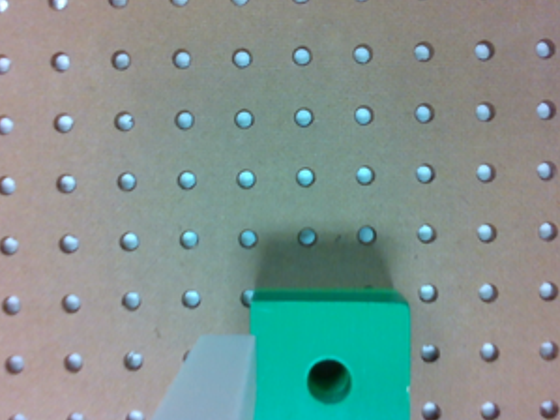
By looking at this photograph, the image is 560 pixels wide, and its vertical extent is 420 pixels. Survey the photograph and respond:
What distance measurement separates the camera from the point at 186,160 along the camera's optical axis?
0.24 meters

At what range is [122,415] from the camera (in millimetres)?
249

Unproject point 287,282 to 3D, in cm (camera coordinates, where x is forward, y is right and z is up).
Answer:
(24.5, 0.3, -3.1)

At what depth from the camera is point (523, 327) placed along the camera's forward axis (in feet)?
0.81

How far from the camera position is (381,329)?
215 mm

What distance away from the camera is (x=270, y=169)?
243 millimetres

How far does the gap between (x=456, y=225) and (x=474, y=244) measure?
0.01 m

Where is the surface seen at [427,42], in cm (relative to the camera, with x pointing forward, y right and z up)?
(24.0, 6.2, 7.0)

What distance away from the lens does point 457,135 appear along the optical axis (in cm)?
24.2

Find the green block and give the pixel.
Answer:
[328,362]

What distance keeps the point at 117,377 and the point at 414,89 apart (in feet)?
0.58

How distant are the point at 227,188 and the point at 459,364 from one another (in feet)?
0.41

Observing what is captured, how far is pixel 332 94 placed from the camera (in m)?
0.24

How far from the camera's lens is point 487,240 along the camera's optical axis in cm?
24.4

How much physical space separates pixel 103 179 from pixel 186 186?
0.04 m
